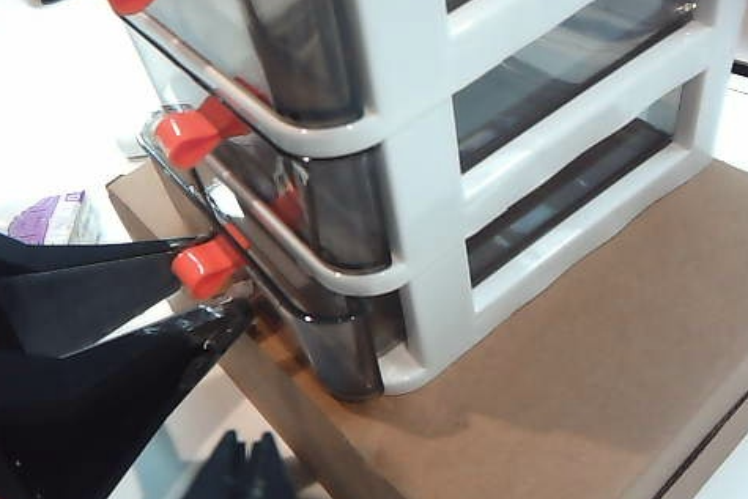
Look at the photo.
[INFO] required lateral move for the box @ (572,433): Right.
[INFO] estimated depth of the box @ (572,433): 19.9 cm.
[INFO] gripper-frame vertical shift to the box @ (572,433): 8.1 cm down.
